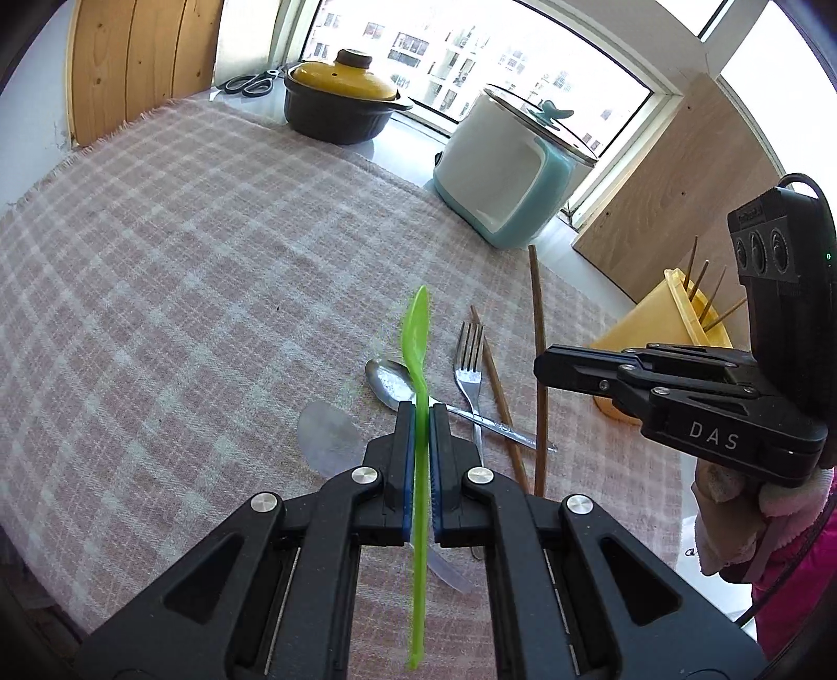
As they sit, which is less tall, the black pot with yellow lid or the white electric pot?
the black pot with yellow lid

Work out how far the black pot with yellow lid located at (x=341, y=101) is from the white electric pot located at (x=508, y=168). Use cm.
approx. 20.6 centimeters

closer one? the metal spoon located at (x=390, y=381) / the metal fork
the metal spoon

